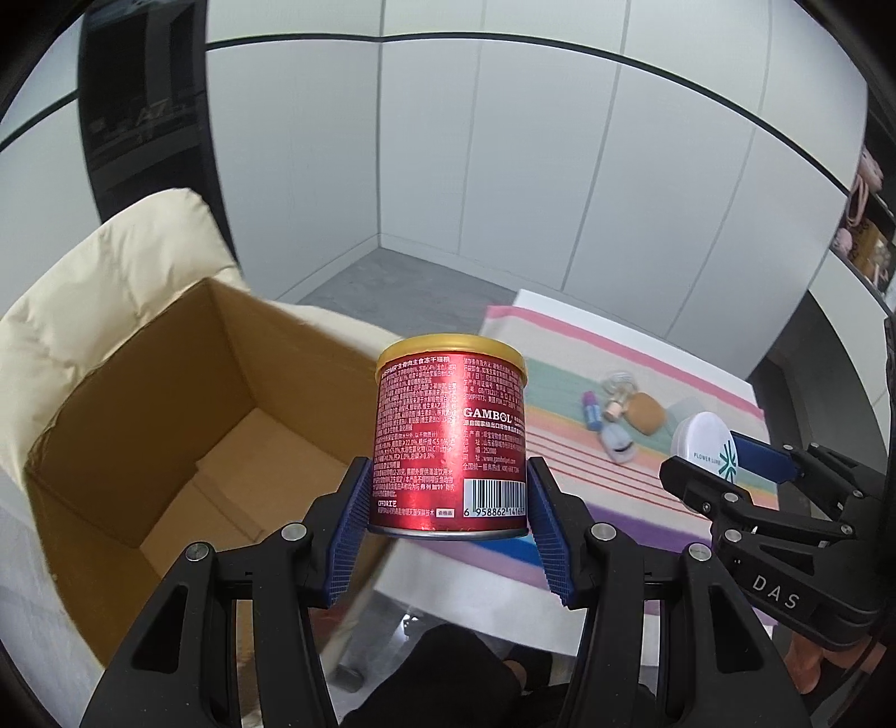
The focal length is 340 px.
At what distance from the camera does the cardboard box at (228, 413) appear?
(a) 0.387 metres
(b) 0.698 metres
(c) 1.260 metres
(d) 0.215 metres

(a)

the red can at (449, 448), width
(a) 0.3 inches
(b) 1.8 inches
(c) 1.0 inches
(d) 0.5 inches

(b)

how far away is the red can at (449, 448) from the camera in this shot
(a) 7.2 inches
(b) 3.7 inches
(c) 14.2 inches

(b)

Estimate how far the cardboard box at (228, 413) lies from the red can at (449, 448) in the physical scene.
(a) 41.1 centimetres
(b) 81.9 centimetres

(a)

